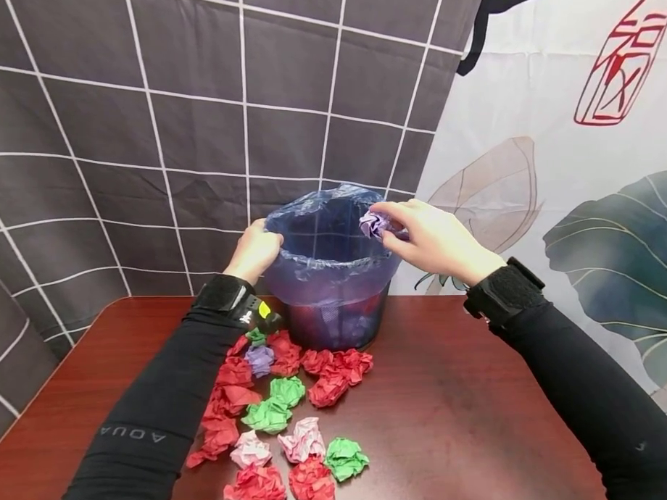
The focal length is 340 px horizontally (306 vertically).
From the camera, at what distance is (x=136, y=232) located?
65.1 centimetres

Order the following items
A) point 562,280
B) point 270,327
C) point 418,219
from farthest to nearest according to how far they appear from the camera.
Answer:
point 562,280, point 270,327, point 418,219

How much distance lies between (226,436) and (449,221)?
0.442m

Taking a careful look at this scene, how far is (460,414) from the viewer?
1.767 ft

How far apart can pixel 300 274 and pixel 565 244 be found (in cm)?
60.6

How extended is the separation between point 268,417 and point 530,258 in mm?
631

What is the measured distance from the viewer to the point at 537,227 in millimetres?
678

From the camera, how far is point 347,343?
2.025ft

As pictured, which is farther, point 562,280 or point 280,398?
point 562,280

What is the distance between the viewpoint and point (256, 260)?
0.457 metres

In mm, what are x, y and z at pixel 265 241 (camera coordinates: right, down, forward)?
(-91, -12, 475)

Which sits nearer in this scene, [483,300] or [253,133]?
[483,300]

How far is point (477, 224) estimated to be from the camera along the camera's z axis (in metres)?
0.662

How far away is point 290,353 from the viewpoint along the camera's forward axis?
1.988 feet

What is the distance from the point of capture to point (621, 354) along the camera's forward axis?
0.614 m

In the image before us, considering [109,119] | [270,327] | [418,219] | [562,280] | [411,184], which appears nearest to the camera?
[418,219]

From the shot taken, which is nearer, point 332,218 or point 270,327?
point 270,327

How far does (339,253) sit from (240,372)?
0.985ft

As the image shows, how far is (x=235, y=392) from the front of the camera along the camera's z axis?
1.741 feet

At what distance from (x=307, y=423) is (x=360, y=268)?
264 mm

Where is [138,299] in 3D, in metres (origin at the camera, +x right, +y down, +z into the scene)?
(-0.404, 0.114, 0.759)

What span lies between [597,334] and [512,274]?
1.767ft

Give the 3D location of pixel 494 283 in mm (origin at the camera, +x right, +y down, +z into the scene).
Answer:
(169, 39, 341)
